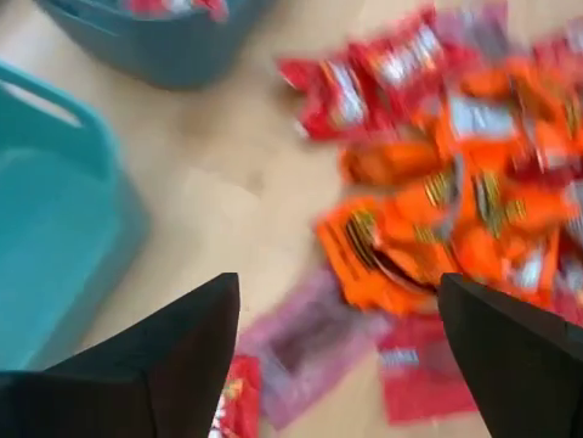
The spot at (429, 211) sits 23.1 centimetres from the camera.
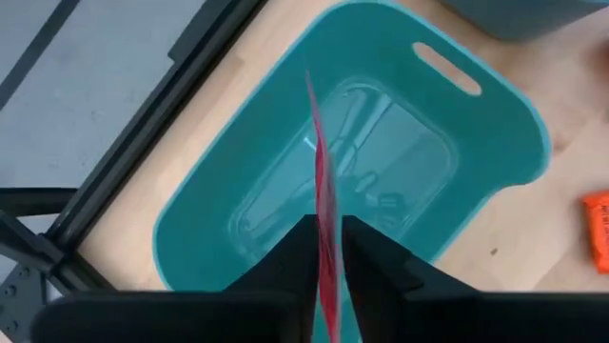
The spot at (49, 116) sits 120.8 centimetres from the camera.
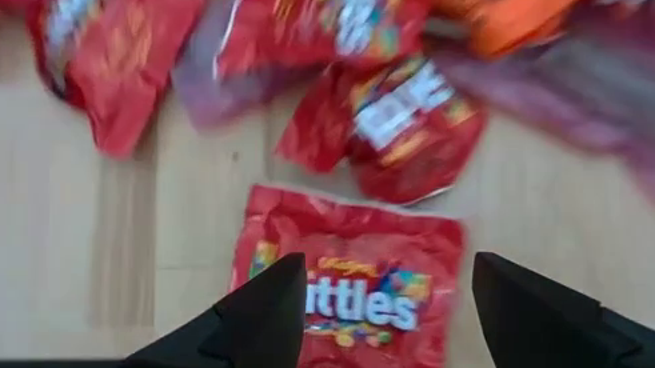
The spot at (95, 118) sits 16.6 centimetres from the camera.
